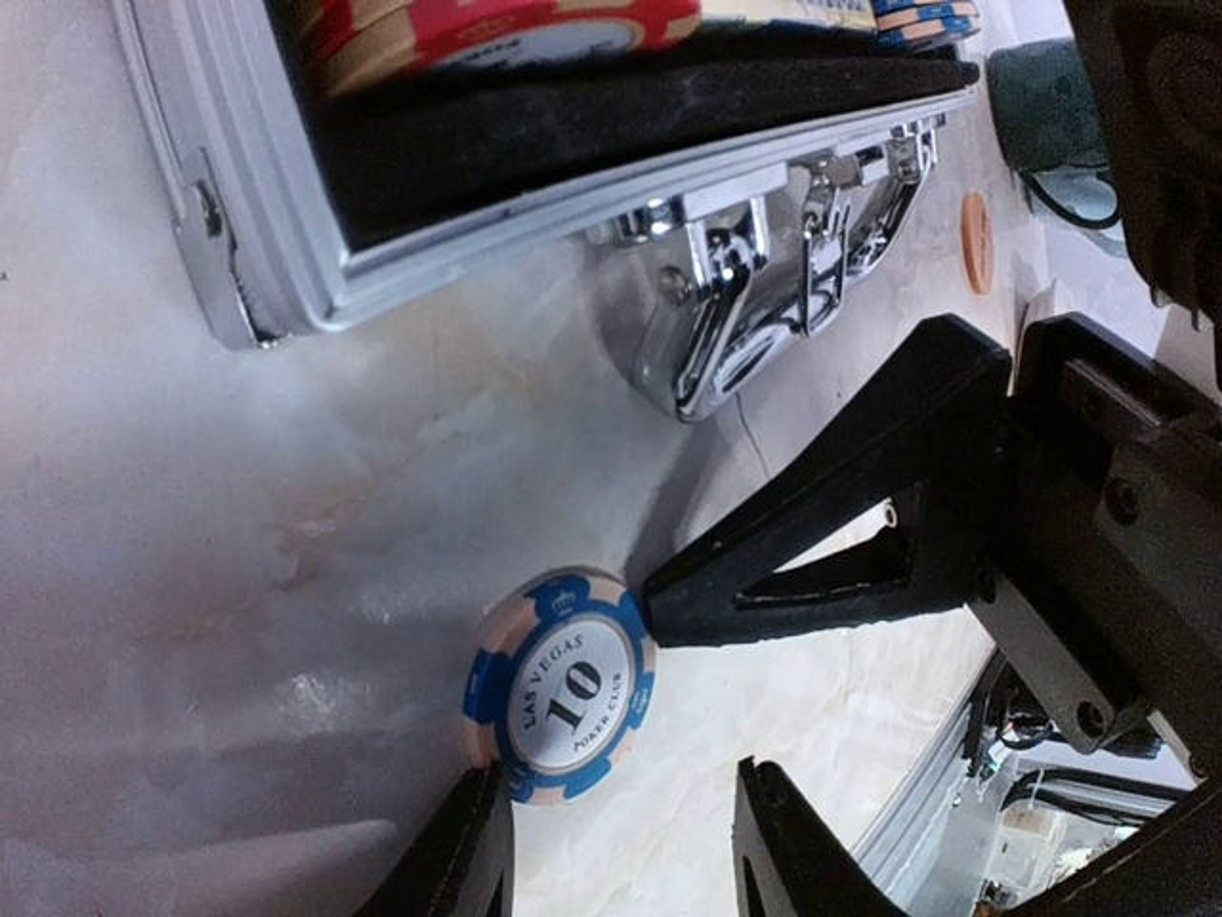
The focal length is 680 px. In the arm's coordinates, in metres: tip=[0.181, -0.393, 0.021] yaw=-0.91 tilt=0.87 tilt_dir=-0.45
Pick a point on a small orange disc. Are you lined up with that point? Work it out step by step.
Small orange disc: pixel (978, 224)
Where the gripper would land if it went straight down: (556, 760)
Gap right in the image ≈ 0.252 m
Gap up in the image ≈ 0.136 m
Image right, in the arm's axes = (cos(yaw), sin(yaw)) = (cos(-0.91), sin(-0.91)) = (0.614, -0.790)
Image up, in the arm's axes = (-sin(yaw), cos(yaw)) = (0.790, 0.614)
Move = gap right × image right + gap up × image up = 0.252 × (0.614, -0.790) + 0.136 × (0.790, 0.614) = (0.262, -0.116) m
Goal = tip + move = (0.181, -0.393) + (0.262, -0.116) = (0.443, -0.509) m
Distance to move = √(0.262² + (-0.116)²) = 0.287 m
Lined up (within 0.02 m)? 0.287 ≥ 0.02, so no
